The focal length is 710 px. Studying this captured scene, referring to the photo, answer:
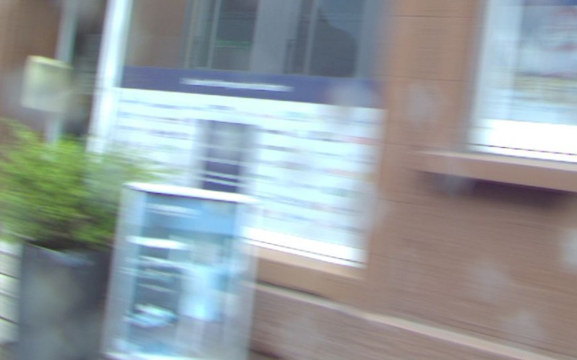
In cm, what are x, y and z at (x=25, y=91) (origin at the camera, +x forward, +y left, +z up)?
(611, 208, 69)

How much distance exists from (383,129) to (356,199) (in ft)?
1.77

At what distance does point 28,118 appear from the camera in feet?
20.3

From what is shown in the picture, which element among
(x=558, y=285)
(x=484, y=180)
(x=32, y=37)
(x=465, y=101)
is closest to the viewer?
(x=558, y=285)

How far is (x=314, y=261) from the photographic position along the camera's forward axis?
13.9 feet

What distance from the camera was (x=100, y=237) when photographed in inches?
159

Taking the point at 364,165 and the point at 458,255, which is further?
the point at 364,165

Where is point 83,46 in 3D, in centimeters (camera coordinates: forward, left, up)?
(704, 189, 121)

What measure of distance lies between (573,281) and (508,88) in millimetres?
1029

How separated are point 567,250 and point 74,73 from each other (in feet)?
17.3

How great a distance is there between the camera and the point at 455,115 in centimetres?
351

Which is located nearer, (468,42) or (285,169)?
(468,42)

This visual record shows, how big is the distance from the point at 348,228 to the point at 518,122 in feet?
3.80

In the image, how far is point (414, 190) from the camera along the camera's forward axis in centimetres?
361

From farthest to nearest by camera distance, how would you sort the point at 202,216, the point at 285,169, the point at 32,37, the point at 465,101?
the point at 32,37
the point at 285,169
the point at 202,216
the point at 465,101

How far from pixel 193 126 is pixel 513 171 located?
2.45 m

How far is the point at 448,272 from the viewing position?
11.3ft

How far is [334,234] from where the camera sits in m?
4.20

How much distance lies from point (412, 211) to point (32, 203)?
203 cm

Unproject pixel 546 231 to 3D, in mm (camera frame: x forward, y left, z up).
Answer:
(3157, -1188, -230)

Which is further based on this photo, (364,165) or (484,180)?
(364,165)

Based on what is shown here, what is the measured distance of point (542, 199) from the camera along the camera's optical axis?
126 inches

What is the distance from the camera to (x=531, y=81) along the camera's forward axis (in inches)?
137
